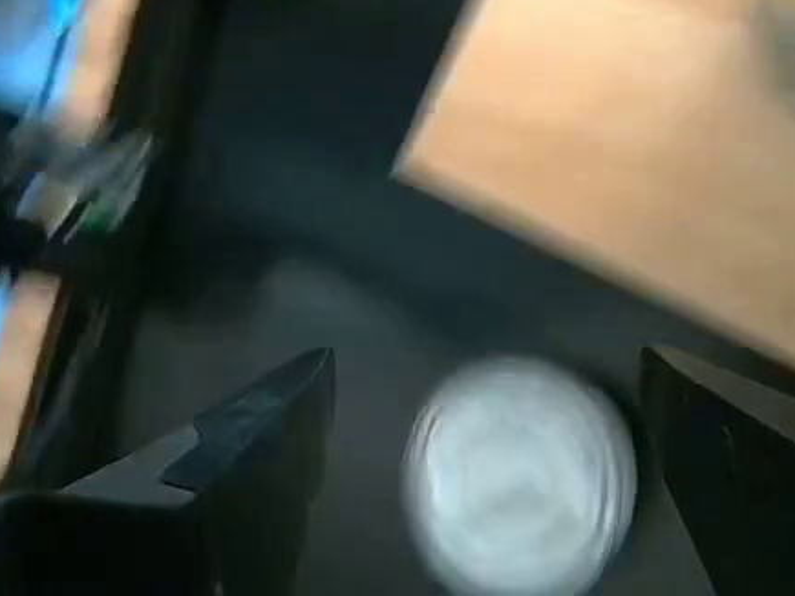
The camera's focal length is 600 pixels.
displacement to the silver-lidded tin at <519, 461>, fingertip origin, gripper axes Seen from the gripper's frame, the fingertips reach the silver-lidded tin at <519, 461> by moving 1.9 cm to the right, 8.6 cm down and 8.4 cm forward.
